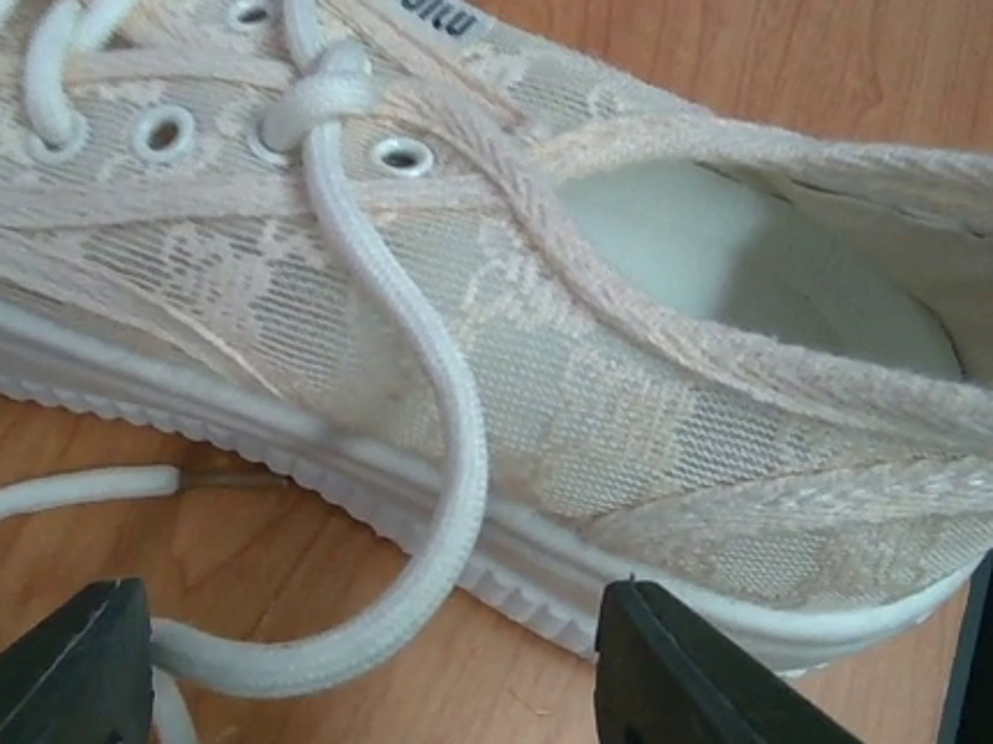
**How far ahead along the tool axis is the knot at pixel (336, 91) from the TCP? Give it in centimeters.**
4.4 centimeters.

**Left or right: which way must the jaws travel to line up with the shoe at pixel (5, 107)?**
Left.

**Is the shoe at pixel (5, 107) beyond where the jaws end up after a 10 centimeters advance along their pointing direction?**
No.

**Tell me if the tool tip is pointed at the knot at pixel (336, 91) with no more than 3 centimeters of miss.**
No.

